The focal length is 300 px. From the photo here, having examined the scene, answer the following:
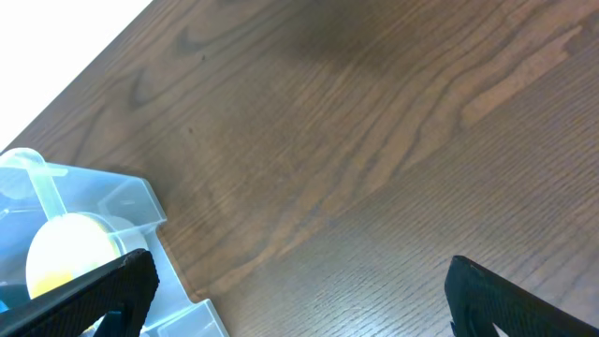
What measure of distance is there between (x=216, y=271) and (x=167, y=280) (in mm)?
63

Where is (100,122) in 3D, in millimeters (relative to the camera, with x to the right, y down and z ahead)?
(-255, -59, 391)

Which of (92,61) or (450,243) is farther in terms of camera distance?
(92,61)

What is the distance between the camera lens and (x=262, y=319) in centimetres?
31.9

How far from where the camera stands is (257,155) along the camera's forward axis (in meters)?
0.33

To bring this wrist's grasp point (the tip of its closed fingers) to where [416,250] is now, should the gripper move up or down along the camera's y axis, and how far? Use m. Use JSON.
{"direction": "down", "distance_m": 0.043}

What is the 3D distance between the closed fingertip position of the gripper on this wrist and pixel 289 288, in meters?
0.24

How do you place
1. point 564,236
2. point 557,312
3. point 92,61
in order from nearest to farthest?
1. point 557,312
2. point 564,236
3. point 92,61

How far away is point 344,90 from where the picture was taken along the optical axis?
12.09 inches

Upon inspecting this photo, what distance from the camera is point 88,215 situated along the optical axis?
298 mm

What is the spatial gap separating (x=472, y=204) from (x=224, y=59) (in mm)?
297

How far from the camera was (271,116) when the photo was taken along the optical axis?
1.074ft

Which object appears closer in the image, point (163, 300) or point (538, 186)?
point (538, 186)

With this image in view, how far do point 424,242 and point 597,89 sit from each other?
0.624 feet

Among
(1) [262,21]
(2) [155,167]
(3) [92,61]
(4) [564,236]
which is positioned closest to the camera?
(4) [564,236]

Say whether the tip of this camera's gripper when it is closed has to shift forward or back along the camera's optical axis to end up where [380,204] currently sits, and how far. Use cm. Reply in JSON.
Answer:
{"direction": "forward", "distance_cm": 19.8}

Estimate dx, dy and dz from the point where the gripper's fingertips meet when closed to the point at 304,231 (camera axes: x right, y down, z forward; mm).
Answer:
(8, 31, 217)

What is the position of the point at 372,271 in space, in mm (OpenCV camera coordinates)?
(73, 100, 292)

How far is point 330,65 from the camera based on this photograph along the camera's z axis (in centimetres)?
31.2

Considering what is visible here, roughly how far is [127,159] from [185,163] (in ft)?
0.28

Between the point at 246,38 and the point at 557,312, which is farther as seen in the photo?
the point at 246,38

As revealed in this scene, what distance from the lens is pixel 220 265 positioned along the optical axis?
336 millimetres

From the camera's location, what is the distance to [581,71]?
25.3cm

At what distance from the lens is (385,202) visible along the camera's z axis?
0.957ft

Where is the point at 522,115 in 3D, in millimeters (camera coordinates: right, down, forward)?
(198, -45, 263)

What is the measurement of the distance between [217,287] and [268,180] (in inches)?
5.24

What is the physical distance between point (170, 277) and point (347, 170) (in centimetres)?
23.5
